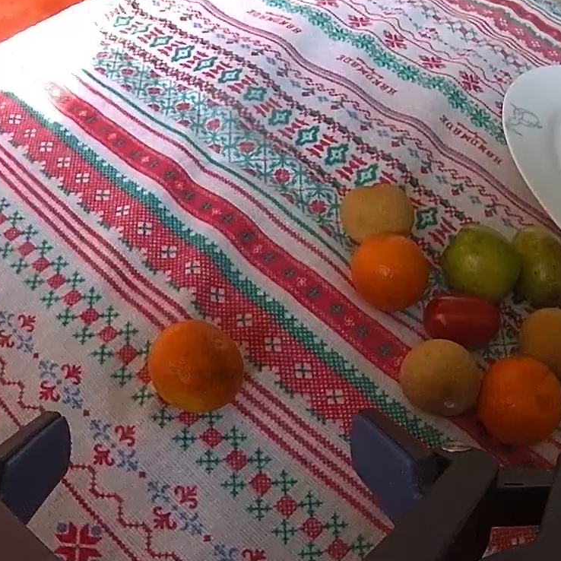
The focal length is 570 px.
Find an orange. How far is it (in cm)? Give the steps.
Position in the image: (197, 370)
Edge pixels: (180, 322), (210, 410)
Apparent size = √((210 - 180)² + (410 - 322)²) = 93 px
Physical size ≈ 2.9 cm
Distance from the camera = focal length × physical size / apparent size = 570 × 2.9 / 93 = 17.8 cm
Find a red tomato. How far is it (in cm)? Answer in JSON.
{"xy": [463, 319], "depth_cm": 19.3}
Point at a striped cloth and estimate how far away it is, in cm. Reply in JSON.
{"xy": [146, 161], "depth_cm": 25.1}
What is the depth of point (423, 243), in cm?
22.8
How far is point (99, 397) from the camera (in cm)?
19.1
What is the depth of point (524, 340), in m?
0.189
